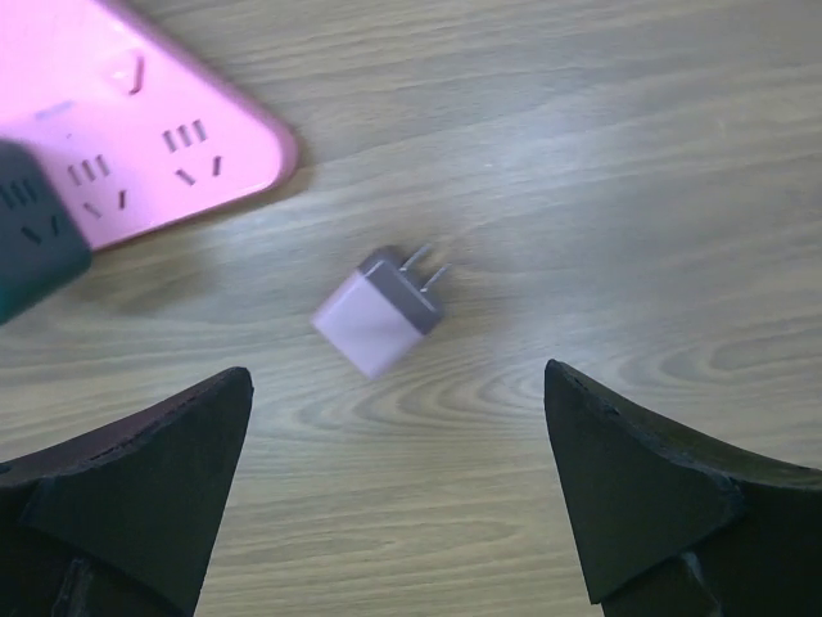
Operator: What's the approach distance from the fingertips to the pink triangular power strip in cm? A rough figure will do. Use a full sentence.
Robot: To be level with the pink triangular power strip, the gripper must still advance 9 cm.
Operator: What's the left-right separation from the fingertips to the pink triangular power strip in cm? A rough figure will do. Use a full sentence.
Robot: Taken left-right from the claw, the pink triangular power strip is located 10 cm left.
Operator: How far must you still advance to be level with the dark green cube plug in cm? A rough figure will do. Use a full sentence.
Robot: The approach-axis offset between the TCP and the dark green cube plug is 5 cm.
Operator: Tell me the sideways offset of the dark green cube plug relative to the end effector. Report lengths in cm. A rough figure will do. Use a full sentence.
Robot: The lateral offset of the dark green cube plug from the gripper fingertips is 13 cm left.
